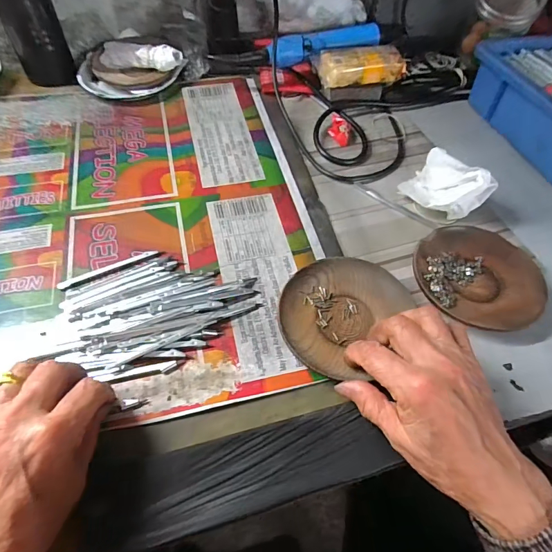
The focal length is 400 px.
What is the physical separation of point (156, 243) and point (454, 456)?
304 mm

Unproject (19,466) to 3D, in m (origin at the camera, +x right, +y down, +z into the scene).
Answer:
(-0.134, 0.099, 0.207)

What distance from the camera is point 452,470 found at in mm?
233

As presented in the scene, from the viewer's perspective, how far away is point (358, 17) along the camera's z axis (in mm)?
589

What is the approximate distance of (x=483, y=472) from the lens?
0.228 m

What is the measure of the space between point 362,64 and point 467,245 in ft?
0.896

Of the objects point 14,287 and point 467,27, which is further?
point 467,27

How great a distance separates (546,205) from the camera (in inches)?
17.99

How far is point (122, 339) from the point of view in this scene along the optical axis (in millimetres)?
315

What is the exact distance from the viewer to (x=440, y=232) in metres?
0.394

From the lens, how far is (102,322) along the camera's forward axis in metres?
0.323

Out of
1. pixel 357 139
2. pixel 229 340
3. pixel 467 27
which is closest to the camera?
pixel 229 340

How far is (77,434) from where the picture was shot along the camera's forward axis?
0.229m

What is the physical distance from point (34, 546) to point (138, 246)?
0.247 meters

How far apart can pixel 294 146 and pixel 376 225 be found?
0.150m

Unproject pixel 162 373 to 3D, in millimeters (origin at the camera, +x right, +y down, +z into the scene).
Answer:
(-88, 76, 311)

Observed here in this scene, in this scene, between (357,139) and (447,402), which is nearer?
(447,402)

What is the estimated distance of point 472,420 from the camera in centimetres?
23.4

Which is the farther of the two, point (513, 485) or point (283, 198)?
point (283, 198)

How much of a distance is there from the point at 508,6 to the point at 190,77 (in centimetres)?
48.6

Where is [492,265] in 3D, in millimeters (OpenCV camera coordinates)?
(210, -10, 385)

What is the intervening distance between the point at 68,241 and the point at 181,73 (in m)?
0.310

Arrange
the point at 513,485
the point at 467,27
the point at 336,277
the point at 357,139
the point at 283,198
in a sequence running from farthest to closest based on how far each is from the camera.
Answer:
the point at 467,27
the point at 357,139
the point at 283,198
the point at 336,277
the point at 513,485
